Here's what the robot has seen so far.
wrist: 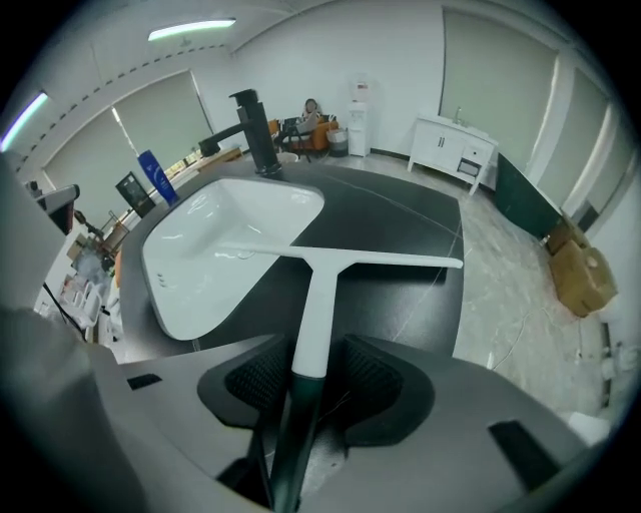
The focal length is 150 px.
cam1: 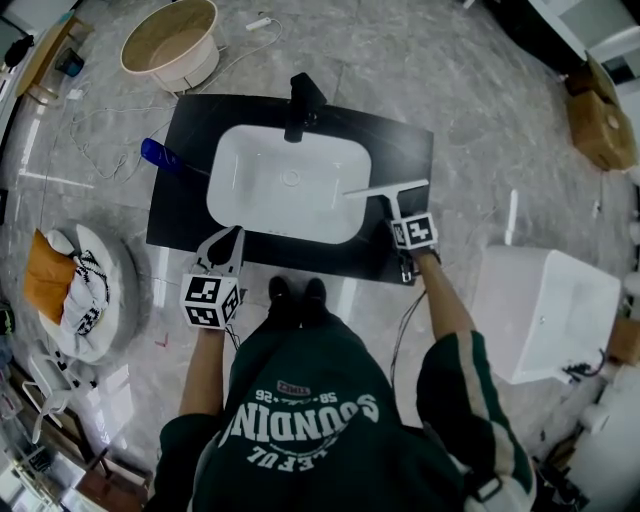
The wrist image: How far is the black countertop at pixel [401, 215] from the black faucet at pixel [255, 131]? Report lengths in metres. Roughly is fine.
0.32

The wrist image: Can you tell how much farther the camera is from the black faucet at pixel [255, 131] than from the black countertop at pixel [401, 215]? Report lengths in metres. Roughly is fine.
0.06

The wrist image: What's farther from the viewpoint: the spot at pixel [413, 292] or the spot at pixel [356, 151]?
spot at pixel [356, 151]

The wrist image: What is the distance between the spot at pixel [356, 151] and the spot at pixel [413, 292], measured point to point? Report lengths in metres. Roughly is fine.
2.67

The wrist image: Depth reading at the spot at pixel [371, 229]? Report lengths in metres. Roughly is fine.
0.17

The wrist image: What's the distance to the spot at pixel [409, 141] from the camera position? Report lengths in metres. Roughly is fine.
1.70

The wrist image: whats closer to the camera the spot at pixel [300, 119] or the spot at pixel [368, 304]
spot at pixel [368, 304]

